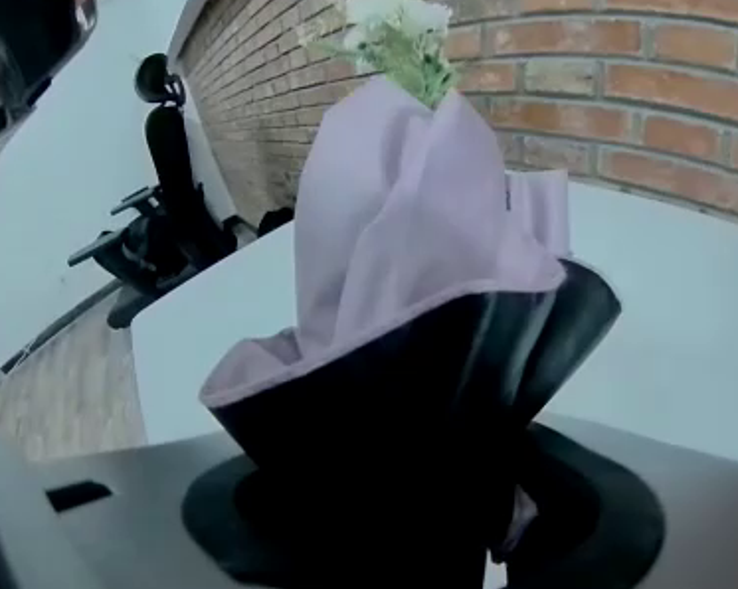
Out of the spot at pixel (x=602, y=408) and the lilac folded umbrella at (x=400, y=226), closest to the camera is the lilac folded umbrella at (x=400, y=226).
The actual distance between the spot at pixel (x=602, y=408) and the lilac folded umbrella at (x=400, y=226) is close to 7.8 inches.
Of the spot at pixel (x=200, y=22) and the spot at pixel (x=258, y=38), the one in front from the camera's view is the spot at pixel (x=258, y=38).
